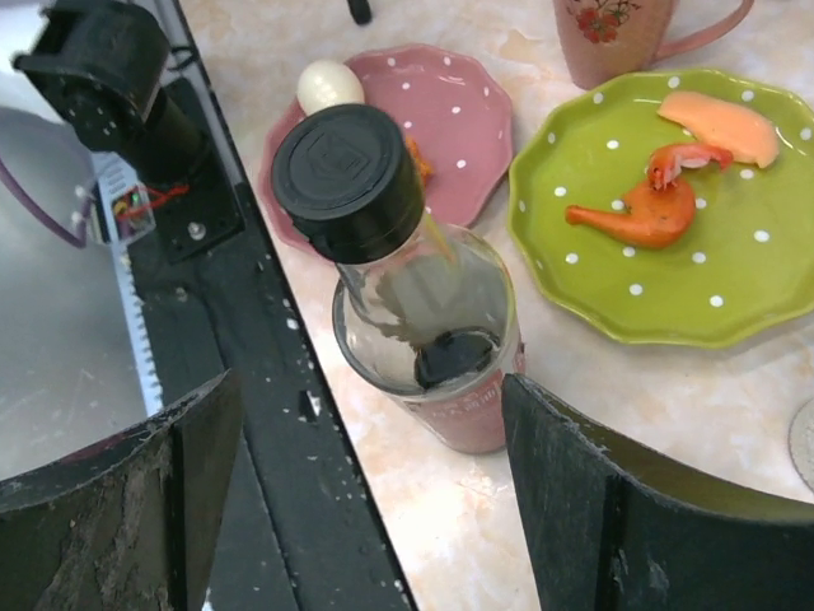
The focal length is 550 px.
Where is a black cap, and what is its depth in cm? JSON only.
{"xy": [346, 177], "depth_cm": 11.5}
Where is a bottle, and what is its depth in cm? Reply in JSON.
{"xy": [424, 302], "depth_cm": 15.6}
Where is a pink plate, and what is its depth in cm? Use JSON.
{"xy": [435, 89], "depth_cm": 42.9}
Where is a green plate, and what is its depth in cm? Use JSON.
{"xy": [743, 276], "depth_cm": 31.5}
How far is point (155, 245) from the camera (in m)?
0.46
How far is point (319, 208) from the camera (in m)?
0.11
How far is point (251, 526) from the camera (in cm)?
34.5
